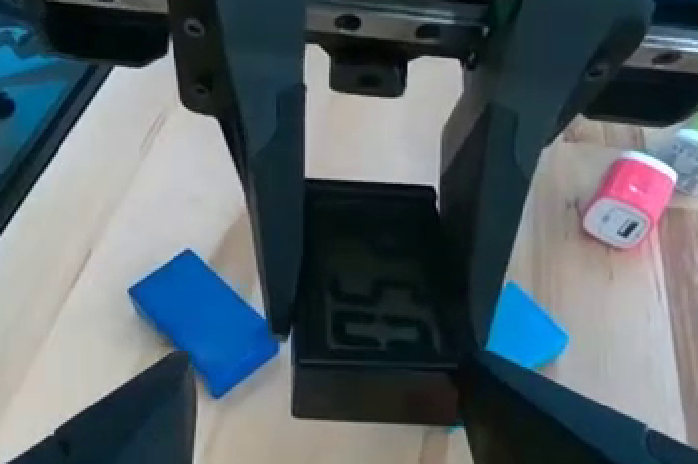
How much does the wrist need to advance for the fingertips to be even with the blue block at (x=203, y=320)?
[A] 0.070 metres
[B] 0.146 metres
B
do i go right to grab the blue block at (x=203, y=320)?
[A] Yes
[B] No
B
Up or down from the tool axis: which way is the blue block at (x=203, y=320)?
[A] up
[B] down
B
